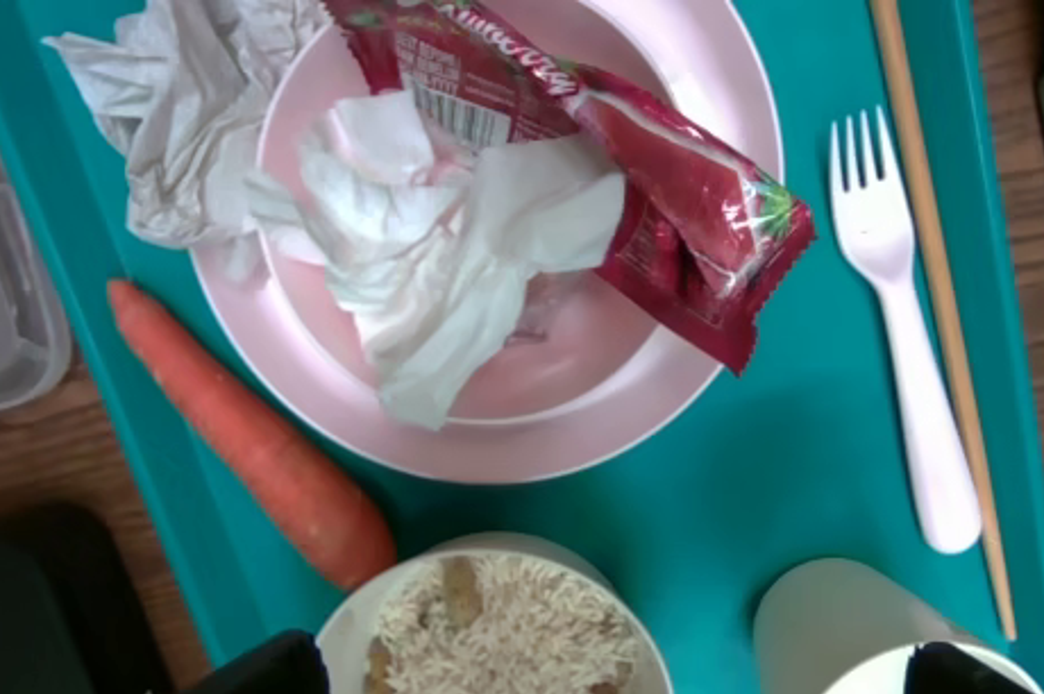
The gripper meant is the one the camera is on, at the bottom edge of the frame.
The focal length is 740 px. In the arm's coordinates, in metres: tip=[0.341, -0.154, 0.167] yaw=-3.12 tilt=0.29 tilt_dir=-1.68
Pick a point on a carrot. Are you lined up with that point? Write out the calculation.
Carrot: at (314, 502)
Where the gripper would land: (596, 435)
Offset right in the image ≈ -0.092 m
Offset up in the image ≈ -0.021 m
Image right, in the arm's axes = (cos(yaw), sin(yaw)) = (cos(-3.12), sin(-3.12)) = (-1.000, -0.022)
Image up, in the arm's axes = (-sin(yaw), cos(yaw)) = (0.022, -1.000)
Move = offset right · image right + offset up · image up = -0.092 · (-1.000, -0.022) + (-0.021) · (0.022, -1.000) = (0.092, 0.023) m
Goal = tip + move = (0.341, -0.154) + (0.092, 0.023) = (0.433, -0.131) m
Length of the move = √(0.092² + 0.023²) = 0.095 m
Lined up (within 0.02 m)? 0.095 ≥ 0.02, so no
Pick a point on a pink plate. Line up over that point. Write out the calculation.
Pink plate: at (577, 395)
Where the gripper would land: (596, 435)
Offset right in the image ≈ -0.006 m
Offset up in the image ≈ 0.017 m
Image right, in the arm's axes = (cos(yaw), sin(yaw)) = (cos(-3.12), sin(-3.12)) = (-1.000, -0.022)
Image up, in the arm's axes = (-sin(yaw), cos(yaw)) = (0.022, -1.000)
Move = offset right · image right + offset up · image up = -0.006 · (-1.000, -0.022) + 0.017 · (0.022, -1.000) = (0.006, -0.017) m
Goal = tip + move = (0.341, -0.154) + (0.006, -0.017) = (0.347, -0.171) m
Length of the move = √(0.006² + (-0.017)²) = 0.018 m
Lined up before moving (within 0.02 m)? 0.018 < 0.02, so yes
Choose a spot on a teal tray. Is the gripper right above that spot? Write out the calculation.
Teal tray: at (763, 488)
Where the gripper would land: (596, 435)
Offset right in the image ≈ 0.061 m
Offset up in the image ≈ -0.024 m
Image right, in the arm's axes = (cos(yaw), sin(yaw)) = (cos(-3.12), sin(-3.12)) = (-1.000, -0.022)
Image up, in the arm's axes = (-sin(yaw), cos(yaw)) = (0.022, -1.000)
Move = offset right · image right + offset up · image up = 0.061 · (-1.000, -0.022) + (-0.024) · (0.022, -1.000) = (-0.062, 0.023) m
Goal = tip + move = (0.341, -0.154) + (-0.062, 0.023) = (0.279, -0.131) m
Length of the move = √((-0.062)² + 0.023²) = 0.066 m
Lined up (within 0.02 m)? 0.066 ≥ 0.02, so no
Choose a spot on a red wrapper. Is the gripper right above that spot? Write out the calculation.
Red wrapper: at (713, 237)
Where the gripper would land: (596, 435)
Offset right in the image ≈ 0.026 m
Offset up in the image ≈ 0.060 m
Image right, in the arm's axes = (cos(yaw), sin(yaw)) = (cos(-3.12), sin(-3.12)) = (-1.000, -0.022)
Image up, in the arm's axes = (-sin(yaw), cos(yaw)) = (0.022, -1.000)
Move = offset right · image right + offset up · image up = 0.026 · (-1.000, -0.022) + 0.060 · (0.022, -1.000) = (-0.025, -0.061) m
Goal = tip + move = (0.341, -0.154) + (-0.025, -0.061) = (0.316, -0.215) m
Length of the move = √((-0.025)² + (-0.061)²) = 0.066 m
Lined up (within 0.02 m)? 0.066 ≥ 0.02, so no
